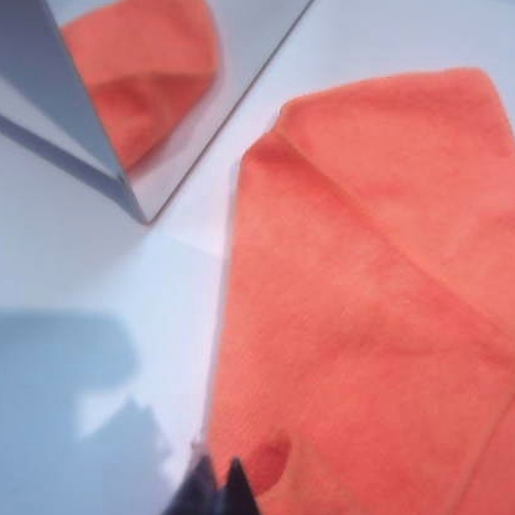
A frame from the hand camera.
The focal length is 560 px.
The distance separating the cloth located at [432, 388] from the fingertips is 15.6 centimeters.
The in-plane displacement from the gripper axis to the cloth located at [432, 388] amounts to 7.4 centimeters to the right and 8.0 centimeters down.
